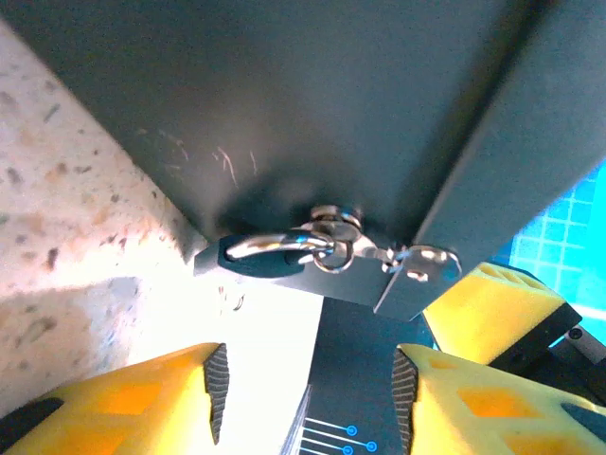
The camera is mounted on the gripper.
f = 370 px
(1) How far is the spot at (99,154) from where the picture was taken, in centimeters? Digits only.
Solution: 6.8
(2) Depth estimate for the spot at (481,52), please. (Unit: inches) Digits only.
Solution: 1.6
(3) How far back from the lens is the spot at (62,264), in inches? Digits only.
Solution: 2.5
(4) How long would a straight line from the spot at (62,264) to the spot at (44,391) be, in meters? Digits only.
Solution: 0.023
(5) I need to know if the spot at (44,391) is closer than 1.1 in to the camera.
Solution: no
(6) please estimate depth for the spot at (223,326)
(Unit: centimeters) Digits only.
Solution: 15.3
